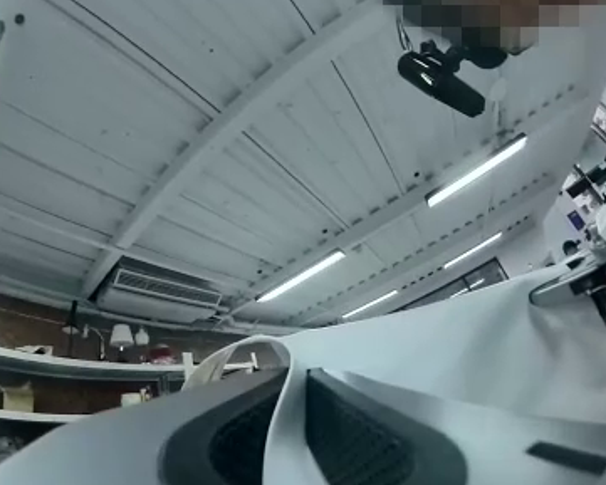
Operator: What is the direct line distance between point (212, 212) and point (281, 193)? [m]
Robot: 0.624 m
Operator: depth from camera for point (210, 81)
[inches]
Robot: 49.6 in
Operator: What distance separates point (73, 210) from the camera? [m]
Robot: 1.576 m
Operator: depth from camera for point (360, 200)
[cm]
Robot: 259.8 cm
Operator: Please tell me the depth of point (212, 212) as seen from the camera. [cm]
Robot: 212.6 cm
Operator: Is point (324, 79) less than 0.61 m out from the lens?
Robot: no
